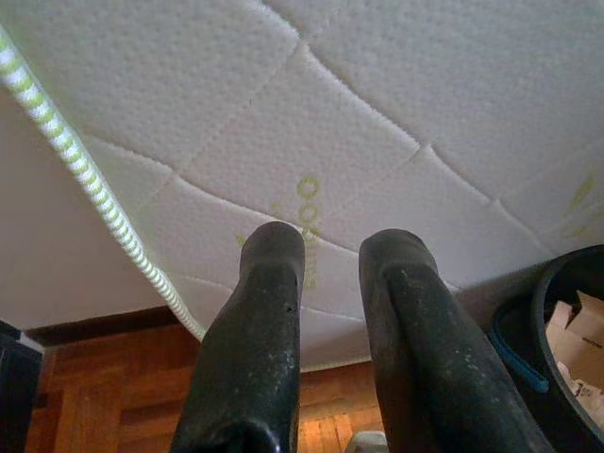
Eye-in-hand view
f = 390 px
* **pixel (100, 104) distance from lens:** 16.8 centimetres.
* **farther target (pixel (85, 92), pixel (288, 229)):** Pixel (85, 92).
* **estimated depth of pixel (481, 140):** 23.6 centimetres.
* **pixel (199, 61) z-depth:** 16.1 centimetres.
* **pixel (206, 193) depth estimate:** 23.1 centimetres.
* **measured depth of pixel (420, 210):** 29.2 centimetres.
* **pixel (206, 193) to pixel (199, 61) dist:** 8.7 centimetres.
